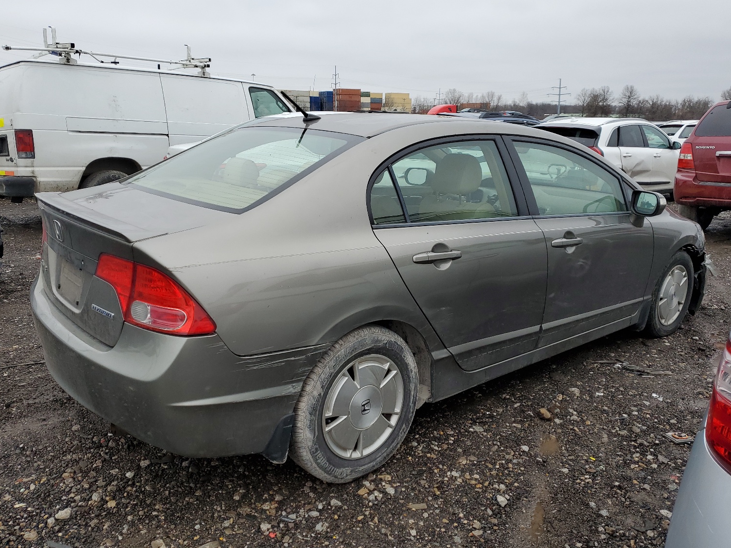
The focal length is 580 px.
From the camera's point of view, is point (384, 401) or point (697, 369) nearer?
point (384, 401)

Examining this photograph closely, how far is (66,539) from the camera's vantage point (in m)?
2.22

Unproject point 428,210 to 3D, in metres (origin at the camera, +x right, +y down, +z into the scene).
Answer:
(0.30, -0.30, 2.77)

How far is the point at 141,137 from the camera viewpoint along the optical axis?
807cm

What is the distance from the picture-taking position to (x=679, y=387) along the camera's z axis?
11.9 ft

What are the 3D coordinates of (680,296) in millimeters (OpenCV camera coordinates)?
(2392, 173, 4402)

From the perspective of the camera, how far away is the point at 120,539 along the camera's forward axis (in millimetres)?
2223

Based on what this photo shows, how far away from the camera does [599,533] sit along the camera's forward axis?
2333 mm

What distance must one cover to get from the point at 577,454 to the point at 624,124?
8722 millimetres

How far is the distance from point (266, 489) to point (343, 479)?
343 millimetres

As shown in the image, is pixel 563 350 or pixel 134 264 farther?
pixel 563 350

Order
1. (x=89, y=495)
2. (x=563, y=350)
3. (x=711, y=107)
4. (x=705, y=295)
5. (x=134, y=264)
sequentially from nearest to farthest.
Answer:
(x=134, y=264) → (x=89, y=495) → (x=563, y=350) → (x=705, y=295) → (x=711, y=107)

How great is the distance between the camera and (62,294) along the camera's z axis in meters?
2.51

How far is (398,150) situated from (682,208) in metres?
7.05

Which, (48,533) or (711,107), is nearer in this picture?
(48,533)

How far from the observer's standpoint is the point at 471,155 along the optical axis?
3035 millimetres

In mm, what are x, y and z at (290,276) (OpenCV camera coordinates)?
(-278, 11, 2180)

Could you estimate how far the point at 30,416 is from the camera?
10.0 feet

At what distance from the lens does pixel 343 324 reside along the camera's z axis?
2.31 m

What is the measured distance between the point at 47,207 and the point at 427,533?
215cm

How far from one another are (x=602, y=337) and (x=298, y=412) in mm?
2812

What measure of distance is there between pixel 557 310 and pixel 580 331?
36 cm

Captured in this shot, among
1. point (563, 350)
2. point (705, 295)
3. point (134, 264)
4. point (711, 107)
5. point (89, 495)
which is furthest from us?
point (711, 107)
